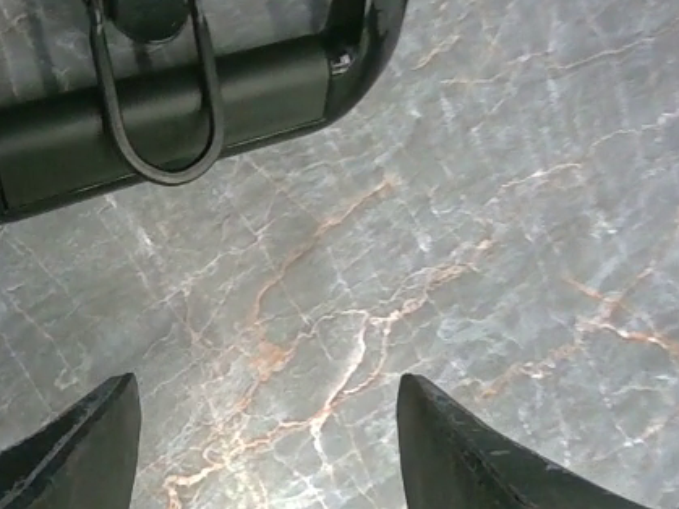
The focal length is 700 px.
The distance from the camera to pixel (592,133) comes out to 27 centimetres.
The distance between the lens and pixel (166,399) is 19 centimetres.
The distance from the camera to pixel (175,318) is 19 centimetres.
In this image, the depth of pixel (80,472) is roughly 10 centimetres.
Pixel (627,334) has a depth from the camera of 28 centimetres.
The estimated depth of pixel (491,46) from the camera is 25 centimetres.
The depth of pixel (227,42) is 20 centimetres.
